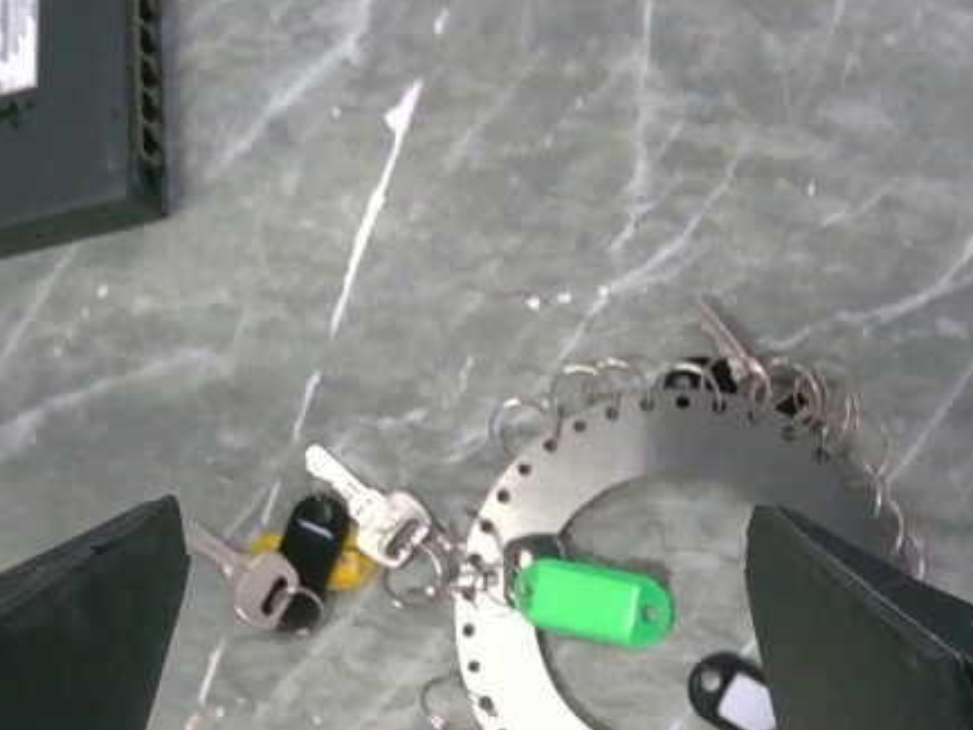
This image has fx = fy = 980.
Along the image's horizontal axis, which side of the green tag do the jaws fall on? Left
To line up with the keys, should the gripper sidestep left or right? Left
